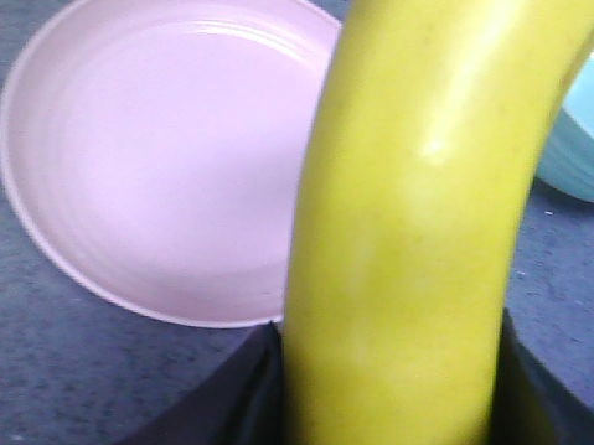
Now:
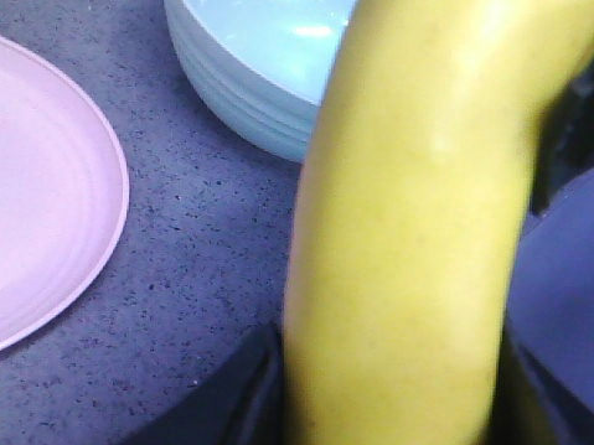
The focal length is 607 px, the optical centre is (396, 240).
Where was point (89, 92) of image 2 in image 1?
hidden
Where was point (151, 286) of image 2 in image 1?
hidden
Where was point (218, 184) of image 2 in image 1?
hidden
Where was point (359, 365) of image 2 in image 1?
moved
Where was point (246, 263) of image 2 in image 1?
hidden
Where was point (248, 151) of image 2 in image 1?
hidden
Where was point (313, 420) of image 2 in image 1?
moved
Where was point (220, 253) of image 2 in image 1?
hidden
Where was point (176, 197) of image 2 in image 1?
hidden
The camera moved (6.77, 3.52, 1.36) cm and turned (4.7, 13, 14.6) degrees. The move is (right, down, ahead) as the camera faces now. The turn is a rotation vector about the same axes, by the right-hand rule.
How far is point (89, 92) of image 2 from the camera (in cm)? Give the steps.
Match in image 1: hidden, so can't triangulate
Depth by eye ~ 36.4 cm
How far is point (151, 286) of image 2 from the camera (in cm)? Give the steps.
Match in image 1: hidden, so can't triangulate
Depth by eye ~ 31.7 cm
